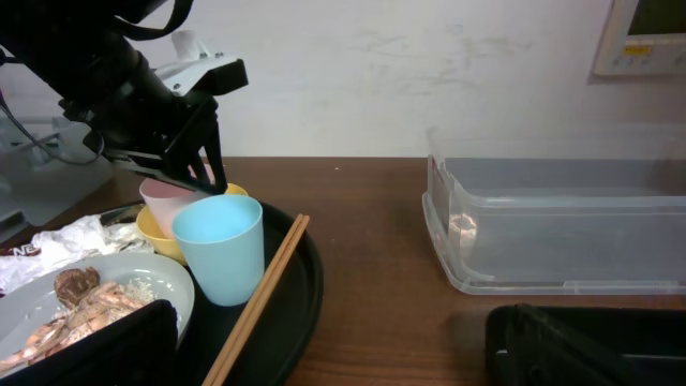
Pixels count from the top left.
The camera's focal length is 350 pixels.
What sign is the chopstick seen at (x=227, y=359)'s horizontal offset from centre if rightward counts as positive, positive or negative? negative
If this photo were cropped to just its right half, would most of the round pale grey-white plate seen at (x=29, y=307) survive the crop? no
